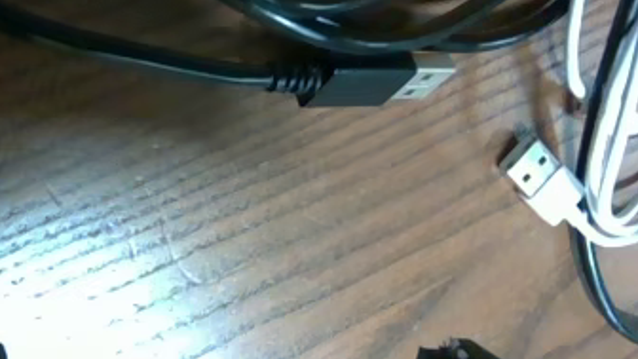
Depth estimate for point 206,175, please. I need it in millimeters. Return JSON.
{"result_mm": 125}
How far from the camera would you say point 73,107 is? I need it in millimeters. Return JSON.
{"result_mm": 105}
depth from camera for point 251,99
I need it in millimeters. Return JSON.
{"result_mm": 126}
